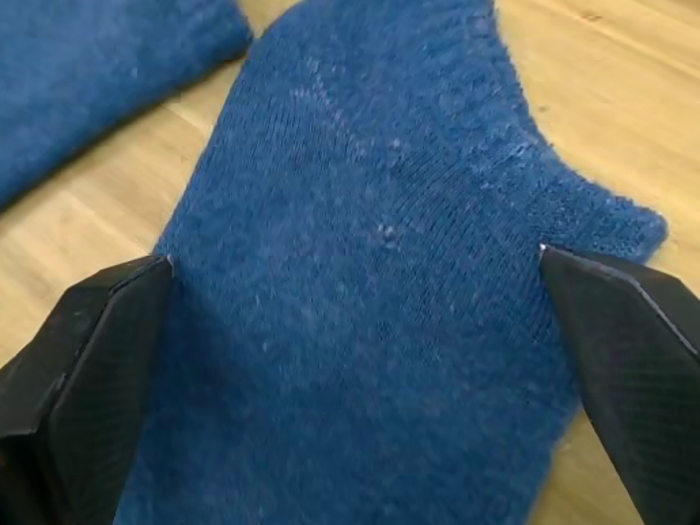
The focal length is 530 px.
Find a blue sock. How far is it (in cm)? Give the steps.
Location: (363, 381)
Endpoints: (181, 201), (574, 392)
Apparent size = √((574 - 181)² + (392 - 201)²) = 437 px
Real size ≈ 8.2 cm
Distance from the camera = focal length · real size / apparent size = 530 · 8.2 / 437 = 9.9 cm
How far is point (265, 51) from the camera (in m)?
0.120
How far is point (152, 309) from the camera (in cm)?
9.1
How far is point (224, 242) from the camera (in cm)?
10.5
